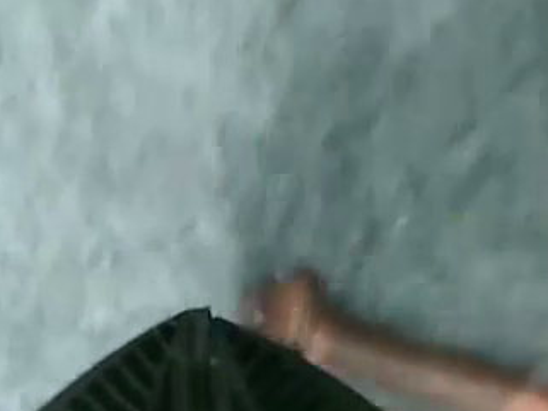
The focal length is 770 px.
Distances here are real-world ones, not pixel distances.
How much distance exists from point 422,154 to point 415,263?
0.065 feet

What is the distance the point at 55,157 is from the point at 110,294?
2.7 centimetres

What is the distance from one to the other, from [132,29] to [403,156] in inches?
1.68

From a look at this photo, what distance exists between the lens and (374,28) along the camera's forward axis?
103 millimetres

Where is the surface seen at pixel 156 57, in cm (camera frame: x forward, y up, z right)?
(10.8, 2.1, -1.7)

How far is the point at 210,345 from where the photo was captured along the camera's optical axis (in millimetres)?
121

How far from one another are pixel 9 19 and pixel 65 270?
44 millimetres

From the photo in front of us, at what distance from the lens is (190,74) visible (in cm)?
10.9

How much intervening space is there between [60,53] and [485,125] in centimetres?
6.1

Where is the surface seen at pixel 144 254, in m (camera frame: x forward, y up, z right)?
(0.127, -0.008, -0.022)

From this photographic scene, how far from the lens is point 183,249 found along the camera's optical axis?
126mm

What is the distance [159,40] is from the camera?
4.20 inches

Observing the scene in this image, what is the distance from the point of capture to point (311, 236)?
122 mm

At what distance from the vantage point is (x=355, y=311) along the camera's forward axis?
0.130 metres

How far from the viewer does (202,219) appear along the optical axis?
122 millimetres

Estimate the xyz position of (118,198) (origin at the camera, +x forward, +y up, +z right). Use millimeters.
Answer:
(122, 1, -25)

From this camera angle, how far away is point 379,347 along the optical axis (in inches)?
5.07

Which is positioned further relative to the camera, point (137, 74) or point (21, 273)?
point (21, 273)

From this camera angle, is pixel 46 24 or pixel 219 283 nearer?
pixel 46 24
